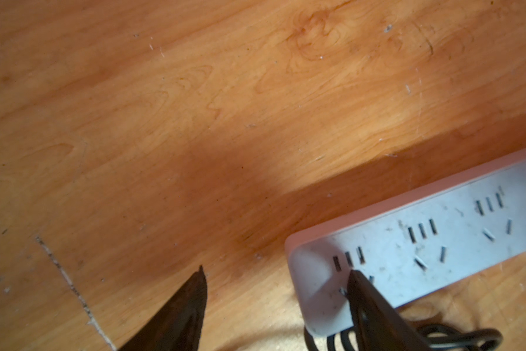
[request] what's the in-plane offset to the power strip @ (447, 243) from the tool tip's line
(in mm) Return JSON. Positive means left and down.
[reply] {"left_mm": -89, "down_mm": -11}
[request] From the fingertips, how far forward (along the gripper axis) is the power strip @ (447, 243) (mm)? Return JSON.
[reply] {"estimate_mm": 12}
